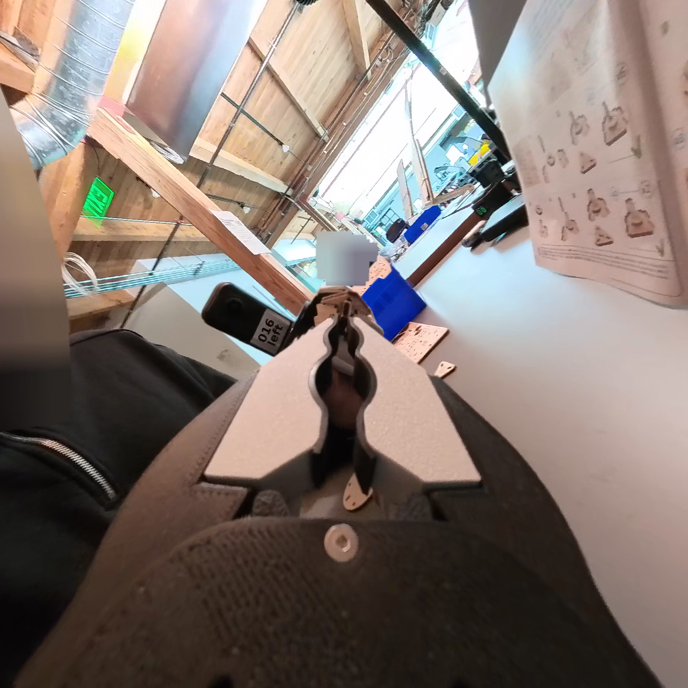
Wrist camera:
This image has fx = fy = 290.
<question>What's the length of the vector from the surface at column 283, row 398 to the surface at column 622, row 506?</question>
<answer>12.8 centimeters</answer>
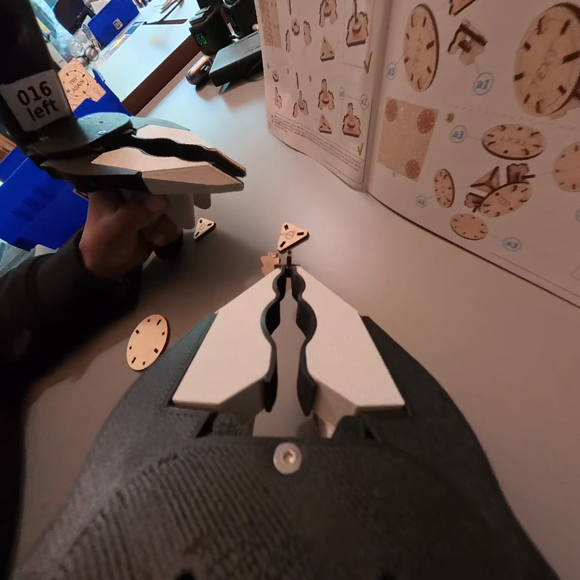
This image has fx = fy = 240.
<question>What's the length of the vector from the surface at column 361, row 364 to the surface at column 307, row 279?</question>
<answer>5.3 centimeters</answer>
